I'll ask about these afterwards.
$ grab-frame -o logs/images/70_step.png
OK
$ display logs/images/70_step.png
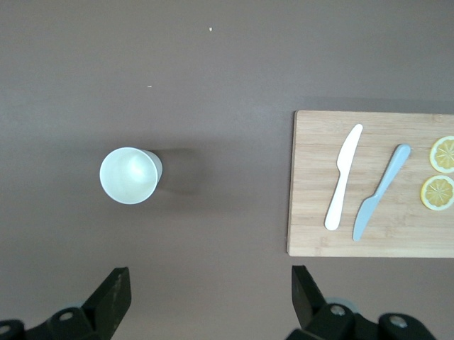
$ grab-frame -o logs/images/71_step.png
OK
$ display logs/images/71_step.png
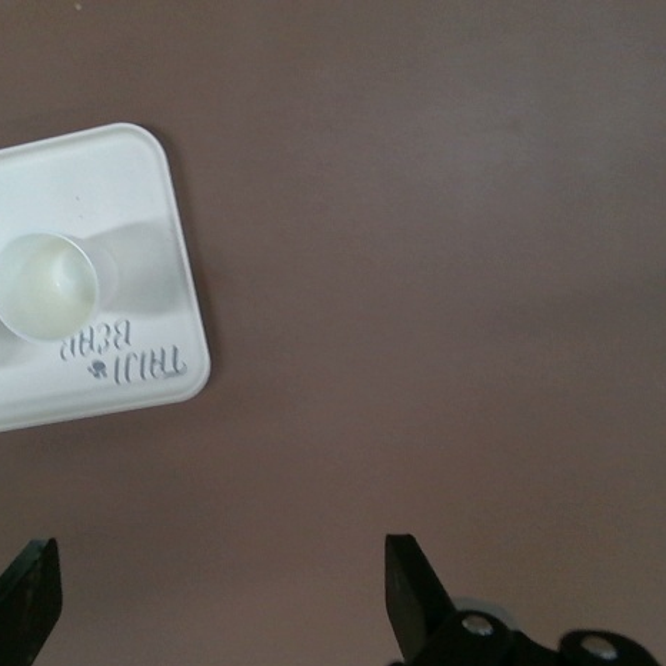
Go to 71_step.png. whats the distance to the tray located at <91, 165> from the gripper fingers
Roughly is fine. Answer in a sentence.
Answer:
The fingertips are 35 cm from the tray located at <91, 165>.
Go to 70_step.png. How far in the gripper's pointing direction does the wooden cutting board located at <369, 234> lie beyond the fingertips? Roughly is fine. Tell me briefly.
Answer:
Around 28 cm to go.
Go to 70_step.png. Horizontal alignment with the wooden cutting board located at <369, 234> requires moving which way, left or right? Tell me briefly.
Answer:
Right, I think.
